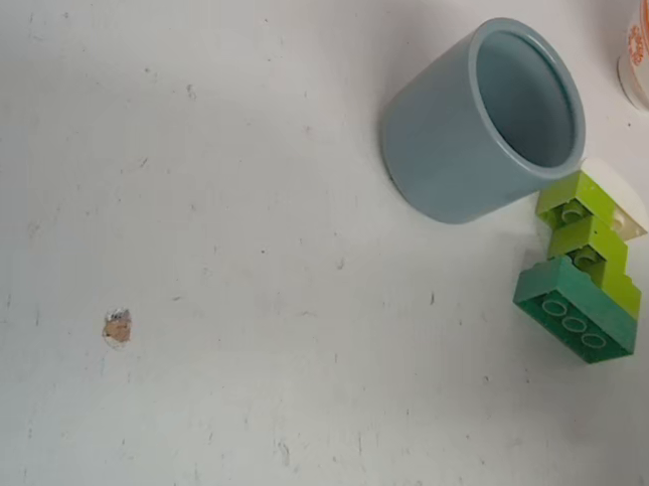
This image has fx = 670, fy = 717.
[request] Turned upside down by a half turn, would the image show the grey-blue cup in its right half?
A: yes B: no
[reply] B
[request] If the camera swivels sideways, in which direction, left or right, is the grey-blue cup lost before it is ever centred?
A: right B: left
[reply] B
